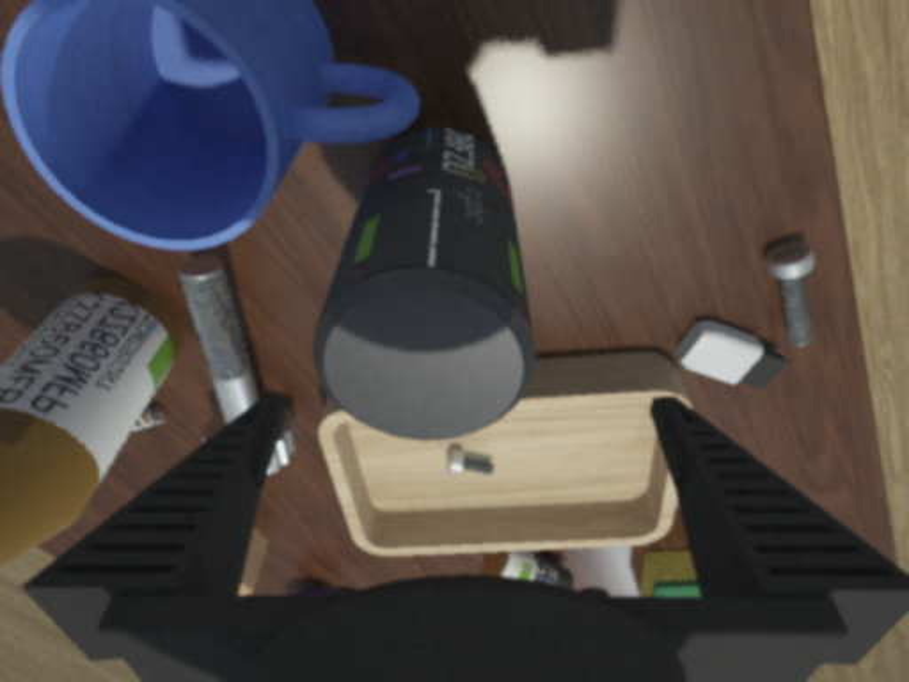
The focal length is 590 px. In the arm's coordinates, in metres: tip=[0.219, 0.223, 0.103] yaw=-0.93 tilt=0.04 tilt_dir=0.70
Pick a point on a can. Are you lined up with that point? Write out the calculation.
Can: at (428, 295)
Spot straight below the gripper: (466, 325)
Offset right in the picture ~ -0.010 m
Offset up in the picture ~ 0.010 m
Picture right, in the arm's axes = (cos(yaw), sin(yaw)) = (cos(-0.93), sin(-0.93)) = (0.598, -0.802)
Picture up, in the arm's axes = (-sin(yaw), cos(yaw)) = (0.802, 0.598)
Move = offset right * picture right + offset up * picture up = -0.010 * (0.598, -0.802) + 0.010 * (0.802, 0.598) = (0.002, 0.014) m
New position = tip + move = (0.219, 0.223) + (0.002, 0.014) = (0.221, 0.237) m
Length of the move = sqrt(0.002**2 + 0.014**2) = 0.014 m
Lined up (within 0.02 m)? 0.014 < 0.02, so yes
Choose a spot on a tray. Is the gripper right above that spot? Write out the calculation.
Tray: at (535, 471)
Spot straight below the gripper: (466, 325)
Offset right in the picture ~ 0.043 m
Offset up in the picture ~ -0.202 m
Picture right, in the arm's axes = (cos(yaw), sin(yaw)) = (cos(-0.93), sin(-0.93)) = (0.598, -0.802)
Picture up, in the arm's axes = (-sin(yaw), cos(yaw)) = (0.802, 0.598)
Move = offset right * picture right + offset up * picture up = 0.043 * (0.598, -0.802) + (-0.202) * (0.802, 0.598) = (-0.136, -0.155) m
New position = tip + move = (0.219, 0.223) + (-0.136, -0.155) = (0.083, 0.068) m
Length of the move = sqrt((-0.136)**2 + (-0.155)**2) = 0.206 m
Lined up (within 0.02 m)? 0.206 >= 0.02, so no
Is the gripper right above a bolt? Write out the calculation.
Bolt: at (226, 348)
Spot straight below the gripper: (466, 325)
Offset right in the picture ~ -0.116 m
Offset up in the picture ~ -0.079 m
Picture right, in the arm's axes = (cos(yaw), sin(yaw)) = (cos(-0.93), sin(-0.93)) = (0.598, -0.802)
Picture up, in the arm's axes = (-sin(yaw), cos(yaw)) = (0.802, 0.598)
Move = offset right * picture right + offset up * picture up = -0.116 * (0.598, -0.802) + (-0.079) * (0.802, 0.598) = (-0.133, 0.046) m
New position = tip + move = (0.219, 0.223) + (-0.133, 0.046) = (0.086, 0.269) m
Length of the move = sqrt((-0.133)**2 + 0.046**2) = 0.141 m
Lined up (within 0.02 m)? 0.141 >= 0.02, so no
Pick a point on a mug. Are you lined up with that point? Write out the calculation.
Mug: at (181, 107)
Spot straight below the gripper: (466, 325)
Offset right in the picture ~ -0.117 m
Offset up in the picture ~ 0.026 m
Picture right, in the arm's axes = (cos(yaw), sin(yaw)) = (cos(-0.93), sin(-0.93)) = (0.598, -0.802)
Picture up, in the arm's axes = (-sin(yaw), cos(yaw)) = (0.802, 0.598)
Move = offset right * picture right + offset up * picture up = -0.117 * (0.598, -0.802) + 0.026 * (0.802, 0.598) = (-0.049, 0.109) m
New position = tip + move = (0.219, 0.223) + (-0.049, 0.109) = (0.170, 0.332) m
Length of the move = sqrt((-0.049)**2 + 0.109**2) = 0.120 m
Lined up (within 0.02 m)? 0.120 >= 0.02, so no
